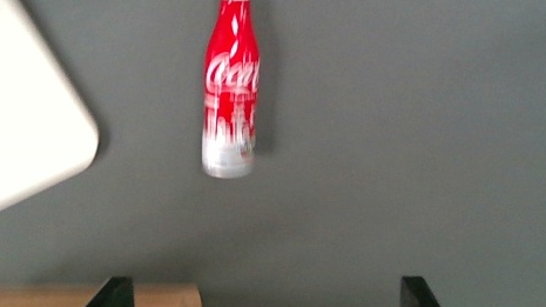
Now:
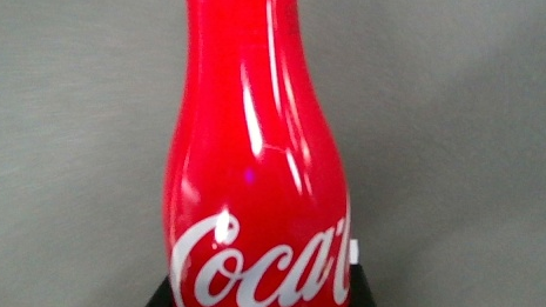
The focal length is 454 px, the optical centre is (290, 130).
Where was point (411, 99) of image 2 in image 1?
[274, 44]
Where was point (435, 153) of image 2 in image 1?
[281, 67]
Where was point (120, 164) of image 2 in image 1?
[155, 49]
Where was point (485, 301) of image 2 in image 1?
[295, 133]
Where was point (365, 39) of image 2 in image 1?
[260, 17]
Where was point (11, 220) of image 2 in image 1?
[103, 65]
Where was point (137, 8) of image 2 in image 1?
out of view
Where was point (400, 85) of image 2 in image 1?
[271, 38]
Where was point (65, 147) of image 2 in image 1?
[133, 39]
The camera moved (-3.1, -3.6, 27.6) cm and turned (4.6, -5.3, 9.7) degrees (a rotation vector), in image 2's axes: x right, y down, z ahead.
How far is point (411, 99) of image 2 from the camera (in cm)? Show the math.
Match in image 1: (274, 44)
Lens distortion: small
Without the rotation = (274, 44) rotated by (-4.6, 5.3, -9.7) degrees = (305, 81)
Parallax in x = 305 - 411 = -106 px
Pixels from centre = 305 - 290 = 15 px
Depth = (focal length * move right - pixels from centre * move ahead) / parallax = (454 * (-3.1) - 15 * 27.6) / (-106) = (-1407.4 - 414) / (-106) = -1821.4 / (-106) = 17.2 cm
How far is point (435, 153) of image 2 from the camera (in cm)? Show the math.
Match in image 1: (281, 67)
Lens distortion: small
Without the rotation = (281, 67) rotated by (-4.6, 5.3, -9.7) degrees = (315, 102)
Parallax in x = 315 - 435 = -120 px
Pixels from centre = 315 - 290 = 25 px
Depth = (focal length * move right - pixels from centre * move ahead) / parallax = (454 * (-3.1) - 25 * 27.6) / (-120) = (-1407.4 - 690) / (-120) = -2097.4 / (-120) = 17.5 cm
